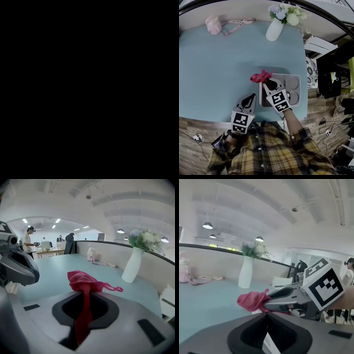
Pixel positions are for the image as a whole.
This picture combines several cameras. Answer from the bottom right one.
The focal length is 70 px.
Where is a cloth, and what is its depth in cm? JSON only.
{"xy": [252, 300], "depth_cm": 16.7}
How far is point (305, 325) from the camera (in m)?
0.064
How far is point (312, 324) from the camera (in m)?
0.064
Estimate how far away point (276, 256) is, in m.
4.508
